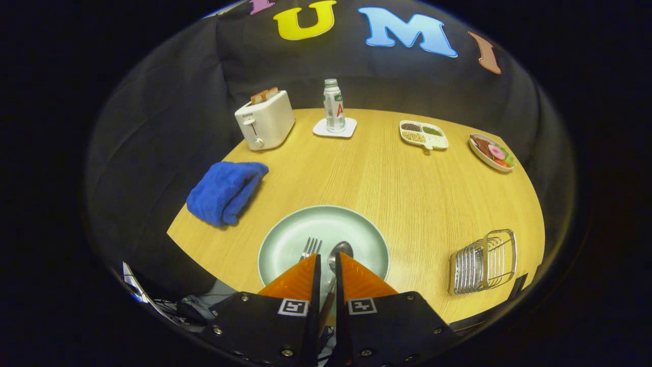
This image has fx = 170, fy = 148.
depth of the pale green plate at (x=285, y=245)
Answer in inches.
Roughly 10.3 inches.

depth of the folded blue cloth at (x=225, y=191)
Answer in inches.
Roughly 11.4 inches.

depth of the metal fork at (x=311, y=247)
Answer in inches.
Roughly 10.1 inches.

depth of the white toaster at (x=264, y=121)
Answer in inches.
Roughly 15.6 inches.

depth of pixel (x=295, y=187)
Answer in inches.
Roughly 14.4 inches.

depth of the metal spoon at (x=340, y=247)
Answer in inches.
Roughly 9.6 inches.

